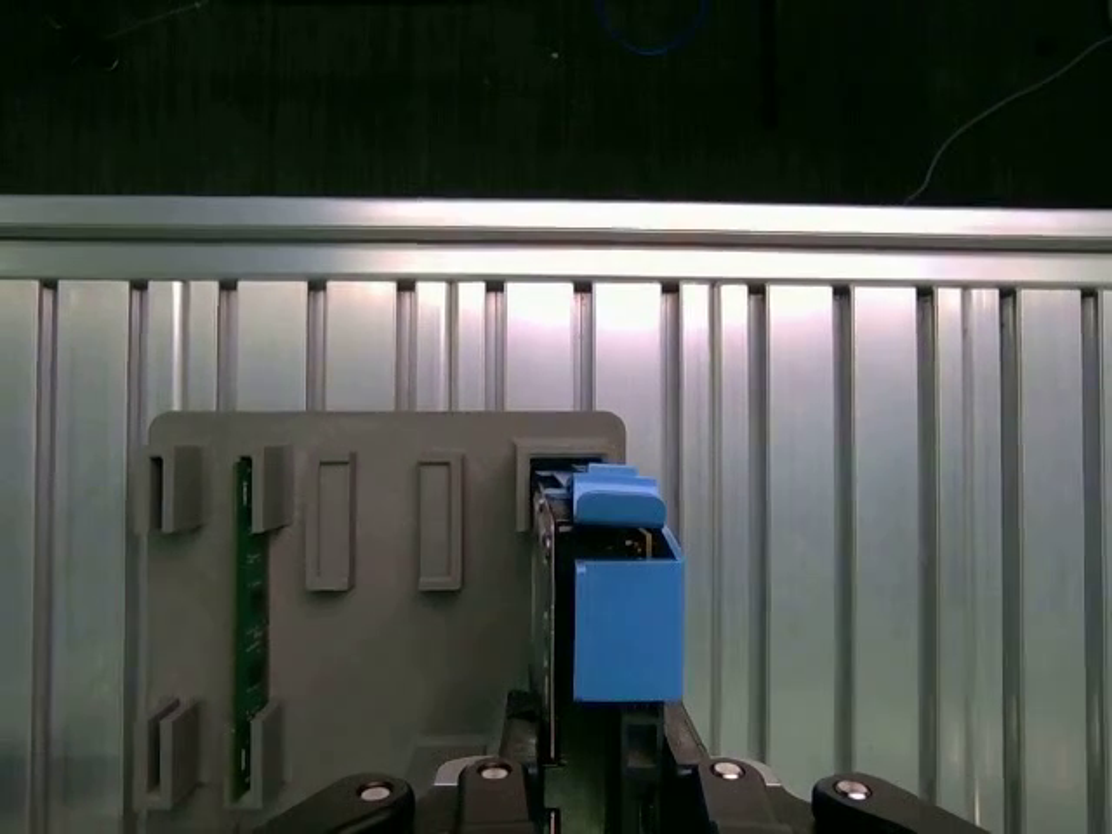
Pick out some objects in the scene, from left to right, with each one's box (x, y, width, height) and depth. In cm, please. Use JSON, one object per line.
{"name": "gray plastic tray", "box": [134, 412, 492, 420], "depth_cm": 29.5}
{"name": "green circuit board", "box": [231, 459, 38, 340], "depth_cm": 27.8}

